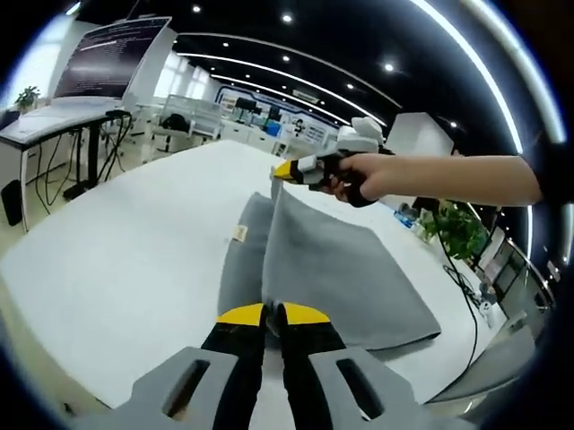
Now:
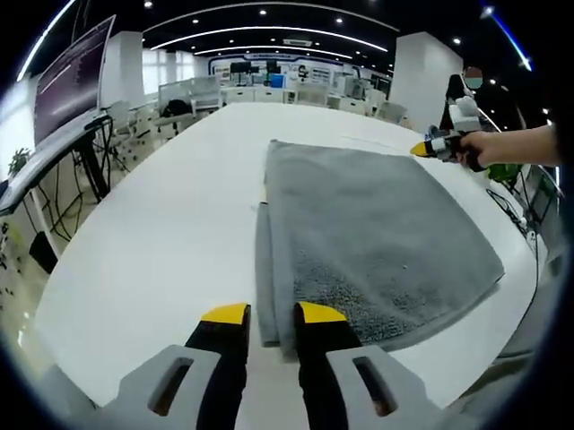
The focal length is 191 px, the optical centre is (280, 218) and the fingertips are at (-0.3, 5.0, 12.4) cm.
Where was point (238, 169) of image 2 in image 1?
[221, 206]
